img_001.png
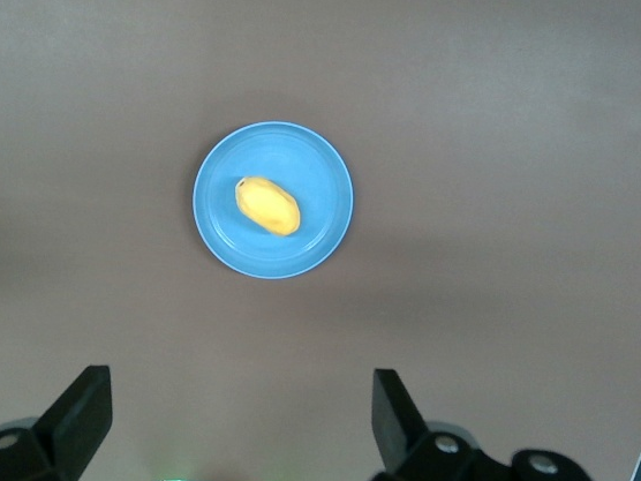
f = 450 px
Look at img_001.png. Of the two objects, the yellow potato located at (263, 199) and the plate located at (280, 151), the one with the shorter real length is the yellow potato.
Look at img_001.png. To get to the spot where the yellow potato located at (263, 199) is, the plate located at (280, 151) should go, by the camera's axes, 2 centimeters to the left, 6 centimeters down and 4 centimeters back.
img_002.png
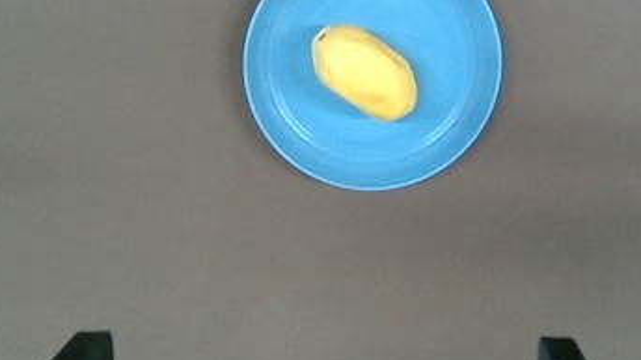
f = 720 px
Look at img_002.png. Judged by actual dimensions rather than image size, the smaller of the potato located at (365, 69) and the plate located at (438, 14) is the potato.
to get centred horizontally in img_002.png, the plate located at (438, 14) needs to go left.
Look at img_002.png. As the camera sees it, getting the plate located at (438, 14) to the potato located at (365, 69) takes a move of 6 centimeters to the left, 4 centimeters down and 5 centimeters back.
